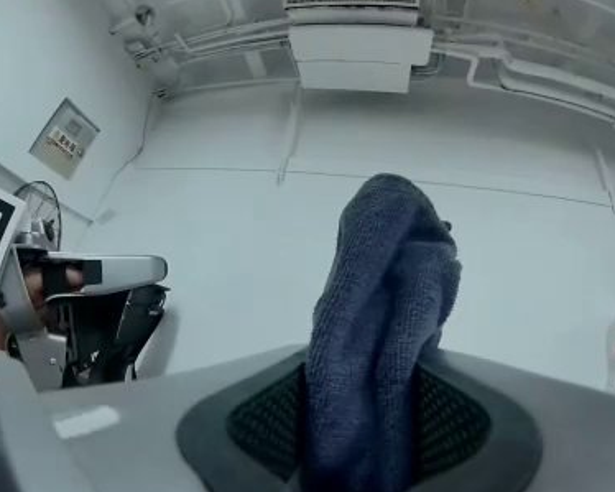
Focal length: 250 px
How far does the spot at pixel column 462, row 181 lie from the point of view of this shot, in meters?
About 1.444 meters.
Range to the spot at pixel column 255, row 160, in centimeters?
About 192.0 centimeters.
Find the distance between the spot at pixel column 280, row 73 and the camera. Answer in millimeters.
About 2109 millimeters.
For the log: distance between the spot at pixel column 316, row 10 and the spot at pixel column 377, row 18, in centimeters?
About 41.1 centimeters.
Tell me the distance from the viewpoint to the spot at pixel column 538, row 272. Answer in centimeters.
About 112.9 centimeters.
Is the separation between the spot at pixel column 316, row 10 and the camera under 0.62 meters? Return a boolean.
False
